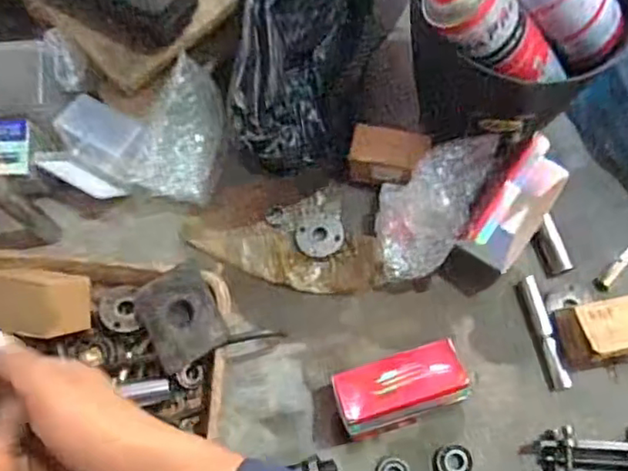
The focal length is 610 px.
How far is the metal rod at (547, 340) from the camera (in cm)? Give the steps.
Opposite edges: (522, 277), (563, 391)
True span ≈ 13.5 cm
Apparent span = √((563 - 522)² + (391 - 277)²) = 121 px
Distance = focal length · true span / apparent span = 610 · 13.5 / 121 = 68.1 cm
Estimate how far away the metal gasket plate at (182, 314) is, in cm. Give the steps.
Opposite edges: (160, 275), (201, 359)
True span ≈ 9.8 cm
Apparent span = √((201 - 160)² + (359 - 275)²) = 93 px
Distance = focal length · true span / apparent span = 610 · 9.8 / 93 = 64.3 cm
